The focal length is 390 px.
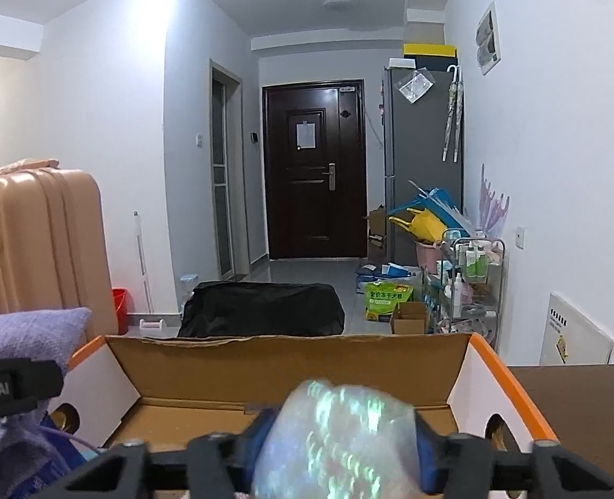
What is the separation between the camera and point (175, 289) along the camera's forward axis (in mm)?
2702

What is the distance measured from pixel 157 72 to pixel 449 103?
202.0 cm

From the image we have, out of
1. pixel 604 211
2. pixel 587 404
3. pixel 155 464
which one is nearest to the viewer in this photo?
pixel 155 464

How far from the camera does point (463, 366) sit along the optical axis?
286 mm

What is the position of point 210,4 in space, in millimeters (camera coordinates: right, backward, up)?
(-891, -2995, 2250)

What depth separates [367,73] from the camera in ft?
13.864

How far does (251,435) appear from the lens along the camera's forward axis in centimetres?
9.7

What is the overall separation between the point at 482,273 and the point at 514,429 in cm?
157.3

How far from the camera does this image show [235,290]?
3.910 feet

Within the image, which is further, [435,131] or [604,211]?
[435,131]

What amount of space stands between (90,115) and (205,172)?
1102mm

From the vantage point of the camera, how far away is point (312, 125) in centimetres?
447.8

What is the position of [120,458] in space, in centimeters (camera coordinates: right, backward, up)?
(-4.4, -7.3, -4.5)

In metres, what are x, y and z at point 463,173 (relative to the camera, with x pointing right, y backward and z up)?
(1.090, -2.630, 0.574)

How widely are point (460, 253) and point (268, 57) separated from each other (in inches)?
147.17

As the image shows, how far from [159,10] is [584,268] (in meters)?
2.934

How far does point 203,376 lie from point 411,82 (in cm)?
275.4

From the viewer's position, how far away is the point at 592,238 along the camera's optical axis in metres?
0.896

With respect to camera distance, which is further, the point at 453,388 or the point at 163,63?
the point at 163,63

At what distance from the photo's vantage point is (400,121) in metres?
2.662

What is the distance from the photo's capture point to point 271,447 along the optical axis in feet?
0.300

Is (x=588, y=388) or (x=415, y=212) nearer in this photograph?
(x=588, y=388)

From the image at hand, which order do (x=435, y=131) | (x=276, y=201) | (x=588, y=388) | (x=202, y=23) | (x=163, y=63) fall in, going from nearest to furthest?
(x=588, y=388), (x=163, y=63), (x=435, y=131), (x=202, y=23), (x=276, y=201)
